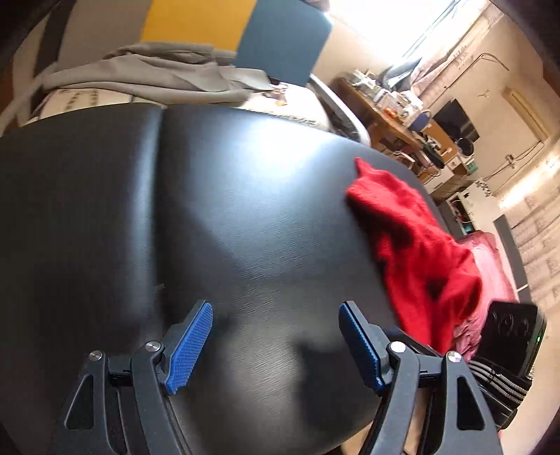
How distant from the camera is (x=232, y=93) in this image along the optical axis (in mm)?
542

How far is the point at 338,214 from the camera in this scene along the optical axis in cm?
36.0

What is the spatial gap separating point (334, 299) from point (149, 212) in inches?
10.16

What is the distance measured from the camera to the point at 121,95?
0.385m

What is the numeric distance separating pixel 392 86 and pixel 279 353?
67.91 inches

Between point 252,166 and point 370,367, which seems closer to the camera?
point 370,367

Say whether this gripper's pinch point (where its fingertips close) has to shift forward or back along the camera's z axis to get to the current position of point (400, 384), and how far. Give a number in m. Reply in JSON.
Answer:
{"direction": "back", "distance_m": 0.078}

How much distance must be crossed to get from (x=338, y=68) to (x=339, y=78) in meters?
0.083

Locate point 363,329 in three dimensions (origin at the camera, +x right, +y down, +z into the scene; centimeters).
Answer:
(4.2, 4.1, 9.0)

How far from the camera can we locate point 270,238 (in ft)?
0.900

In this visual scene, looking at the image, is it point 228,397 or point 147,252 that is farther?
point 147,252

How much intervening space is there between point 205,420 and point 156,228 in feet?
0.694

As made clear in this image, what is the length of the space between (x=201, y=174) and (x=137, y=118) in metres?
0.196

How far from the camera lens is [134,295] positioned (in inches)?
6.89

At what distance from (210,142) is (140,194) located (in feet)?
0.505

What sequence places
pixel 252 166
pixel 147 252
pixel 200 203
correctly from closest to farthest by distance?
pixel 147 252
pixel 200 203
pixel 252 166

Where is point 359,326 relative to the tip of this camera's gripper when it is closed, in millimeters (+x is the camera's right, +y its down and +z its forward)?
(41, 7, -37)

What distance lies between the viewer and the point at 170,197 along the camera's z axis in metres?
0.247

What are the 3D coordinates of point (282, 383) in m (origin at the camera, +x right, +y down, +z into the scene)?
(0.007, 0.147, 0.188)

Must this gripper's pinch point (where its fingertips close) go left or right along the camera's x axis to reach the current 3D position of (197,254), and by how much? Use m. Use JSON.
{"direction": "left", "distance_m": 0.085}

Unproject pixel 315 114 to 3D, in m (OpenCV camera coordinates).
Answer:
(0.161, -0.523, 0.755)

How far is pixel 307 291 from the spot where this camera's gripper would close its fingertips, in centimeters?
13.4

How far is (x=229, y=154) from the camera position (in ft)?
1.062

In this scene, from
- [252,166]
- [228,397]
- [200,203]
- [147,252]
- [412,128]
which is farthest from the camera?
[412,128]

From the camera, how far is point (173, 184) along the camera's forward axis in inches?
10.15

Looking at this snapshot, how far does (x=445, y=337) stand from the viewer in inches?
7.07
